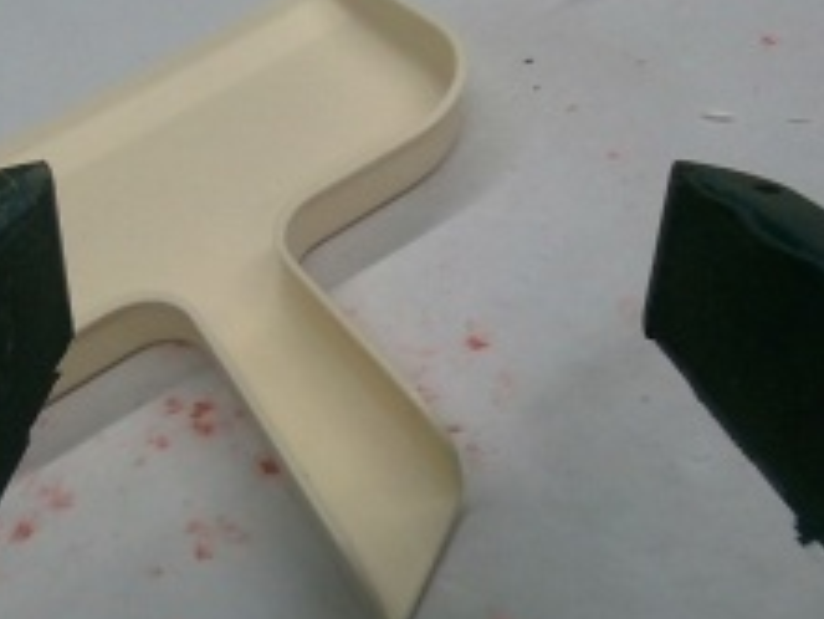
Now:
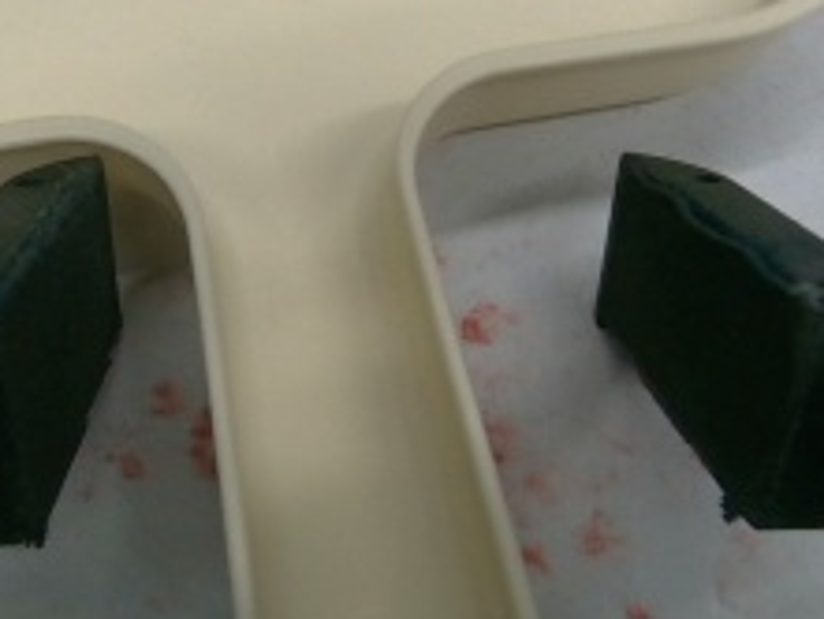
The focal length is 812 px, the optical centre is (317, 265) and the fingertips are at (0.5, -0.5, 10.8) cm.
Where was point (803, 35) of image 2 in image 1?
[480, 134]
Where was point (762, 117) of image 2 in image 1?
[467, 178]
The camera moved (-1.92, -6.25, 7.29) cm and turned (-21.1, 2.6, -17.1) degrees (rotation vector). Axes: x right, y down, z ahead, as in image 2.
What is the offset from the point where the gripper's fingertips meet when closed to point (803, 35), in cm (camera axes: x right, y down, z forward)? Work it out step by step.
Same point in image 1: (480, 134)
Lens distortion: small
Corrected for the turn = (480, 134) rotated by (21.1, -2.6, 17.1) degrees = (543, -142)
Parallax in x = 543 − 803 = -260 px
Pixels from centre = 543 − 317 = 226 px
Depth = (focal length × move right − pixels from centre × move ahead) ÷ parallax = (812 × (-1.92) − 226 × 7.29) ÷ (-260) = (-1559.04 − 1647.54) ÷ (-260) = -3206.58 ÷ (-260) = 12.3 cm
Right of the camera = (x − centre x) × depth ÷ focal length = (803 − 317) × 12.3 ÷ 812 = 7.4 cm
Down from the camera = (y − centre y) × depth ÷ focal length = (35 − 265) × 12.3 ÷ 812 = -3.5 cm
From the fingertips = (right, down, depth) − fingertips = (7.4, -3.5, 12.3) − (0.5, -0.5, 10.8) = (6.9, -3.0, 1.5) cm
Between the fingers? no
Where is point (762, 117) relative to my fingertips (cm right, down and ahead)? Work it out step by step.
Same point in image 1: (467, 178)
Lens distortion: small
Corrected for the turn = (467, 178) rotated by (21.1, -2.6, 17.1) degrees = (511, -95)
Parallax in x = 511 − 762 = -251 px
Pixels from centre = 511 − 317 = 194 px
Depth = (focal length × move right − pixels from centre × move ahead) ÷ parallax = (812 × (-1.92) − 194 × 7.29) ÷ (-251) = (-1559.04 − 1414.26) ÷ (-251) = -2973.3 ÷ (-251) = 11.8 cm
Right of the camera = (x − centre x) × depth ÷ focal length = (762 − 317) × 11.8 ÷ 812 = 6.5 cm
Down from the camera = (y − centre y) × depth ÷ focal length = (117 − 265) × 11.8 ÷ 812 = -2.2 cm
From the fingertips = (right, down, depth) − fingertips = (6.5, -2.2, 11.8) − (0.5, -0.5, 10.8) = (6.0, -1.7, 1.0) cm
Between the fingers? no
